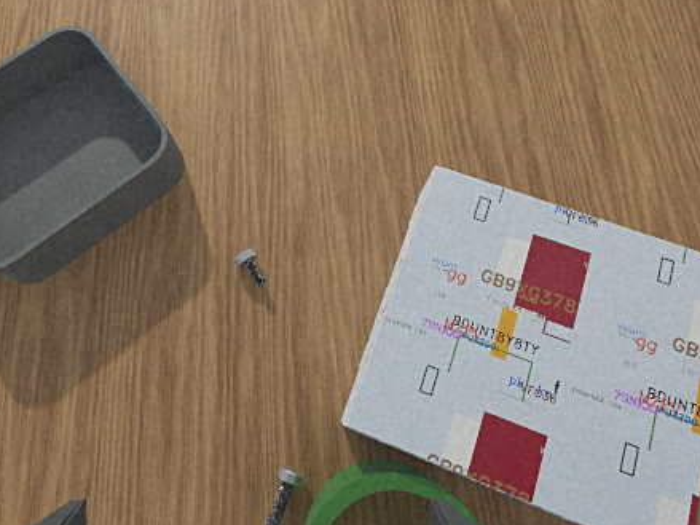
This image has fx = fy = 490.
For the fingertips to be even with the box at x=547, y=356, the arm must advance 0.094 m.
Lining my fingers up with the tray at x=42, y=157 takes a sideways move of 0.169 m left.
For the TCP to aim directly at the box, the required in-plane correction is 0.138 m right and 0.021 m up.
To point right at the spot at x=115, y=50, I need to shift 0.126 m left and 0.214 m up.
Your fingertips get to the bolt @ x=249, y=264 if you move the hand 0.017 m left, 0.058 m up and 0.167 m forward.
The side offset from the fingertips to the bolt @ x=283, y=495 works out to 0.005 m right.
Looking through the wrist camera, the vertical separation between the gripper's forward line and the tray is 0.129 m up.
